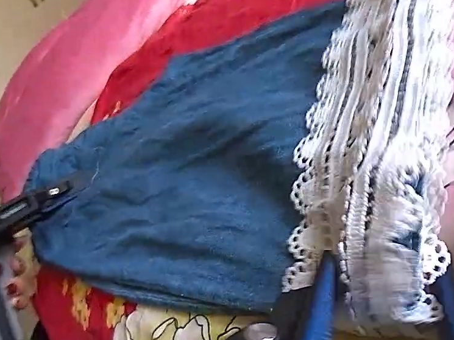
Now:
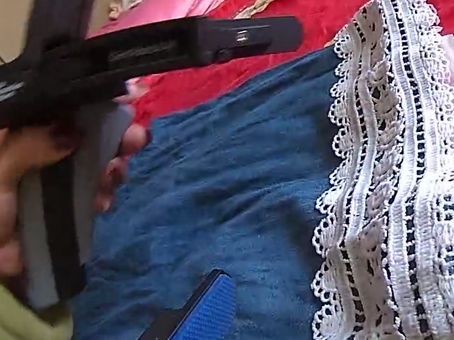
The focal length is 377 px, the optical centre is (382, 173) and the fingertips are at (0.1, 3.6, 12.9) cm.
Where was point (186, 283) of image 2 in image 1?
[175, 218]
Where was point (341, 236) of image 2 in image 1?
[321, 197]
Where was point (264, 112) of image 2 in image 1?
[273, 56]
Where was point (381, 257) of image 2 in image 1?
[342, 225]
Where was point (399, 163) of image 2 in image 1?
[374, 117]
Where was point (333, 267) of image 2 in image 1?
[312, 226]
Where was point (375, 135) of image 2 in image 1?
[360, 84]
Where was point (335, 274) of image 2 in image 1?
[313, 234]
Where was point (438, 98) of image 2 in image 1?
[431, 54]
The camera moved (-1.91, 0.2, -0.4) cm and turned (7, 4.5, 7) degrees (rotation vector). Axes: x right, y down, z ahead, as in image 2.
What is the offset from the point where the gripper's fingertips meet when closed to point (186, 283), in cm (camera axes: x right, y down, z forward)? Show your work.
Same point in image 1: (175, 218)
Lens distortion: significant, but it mostly cancels in the depth
Without the rotation = (175, 218) rotated by (-7, -4.5, -7) degrees = (139, 298)
Shift in x = 139 - 186 = -47 px
Pixels from centre = 139 - 382 = -243 px
Depth = (focal length * move right - pixels from centre * move ahead) / shift = (377 * (-1.91) - (-243) * (-0.4)) / (-47) = (-720.07 - 97.2) / (-47) = -817.27 / (-47) = 17.4 cm
Right of the camera ~ -10.4 cm
Down from the camera ~ 5.9 cm
Offset = (right, down, depth) - fingertips = (-10.4, 5.9, 17.4) - (0.1, 3.6, 12.9) = (-10.5, 2.3, 4.5) cm
Would the fingertips close on that exact spot? no
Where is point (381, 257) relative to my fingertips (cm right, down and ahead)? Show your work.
Same point in image 1: (342, 225)
Lens distortion: small
Without the rotation = (342, 225) rotated by (-7, -4.5, -7) degrees = (320, 280)
Shift in x = 320 - 381 = -61 px
Pixels from centre = 320 - 382 = -62 px
Depth = (focal length * move right - pixels from centre * move ahead) / shift = (377 * (-1.91) - (-62) * (-0.4)) / (-61) = (-720.07 - 24.8) / (-61) = -744.87 / (-61) = 12.2 cm
Right of the camera = (x - centre x) * depth / focal length = (381 - 382) * 12.2 / 377 = 0.0 cm
Down from the camera = (y - centre y) * depth / focal length = (257 - 173) * 12.2 / 377 = 2.7 cm
Offset = (right, down, depth) - fingertips = (0.0, 2.7, 12.2) - (0.1, 3.6, 12.9) = (-0.1, -0.9, -0.7) cm
Would the fingertips close on that exact spot? maybe
